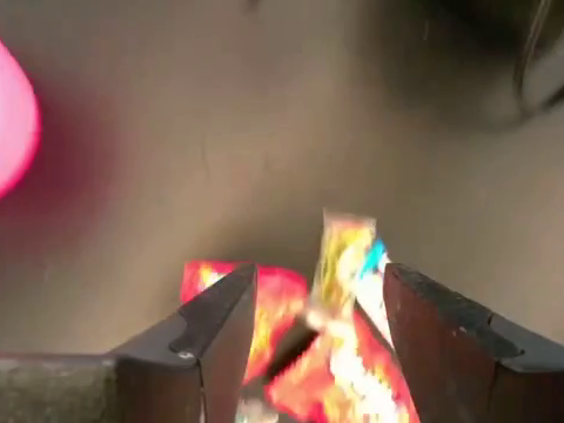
What's the range from the camera to the spot at pixel (x=289, y=223)?
about 0.230 meters
I want to know how far the spot at pixel (x=491, y=153) is from the camera.
about 0.252 meters
Work out how far the spot at pixel (x=168, y=364) is from the camera's viewpoint.
about 0.051 meters
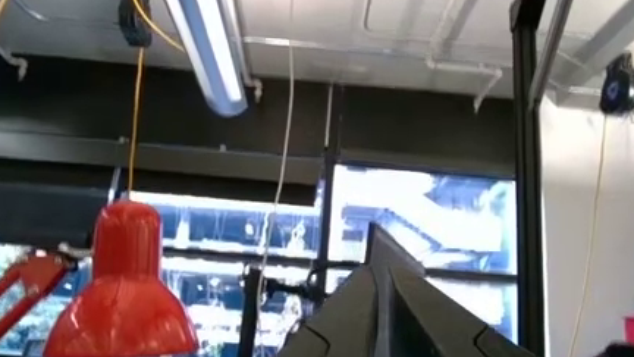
What's the range from the camera to the spot at pixel (x=192, y=152)?
about 3.751 meters
I want to know how far the spot at pixel (x=156, y=150) is from the camera.
about 3.738 meters
Work out how far the spot at pixel (x=407, y=96) is from the camera's viewpoint.
about 3.983 meters
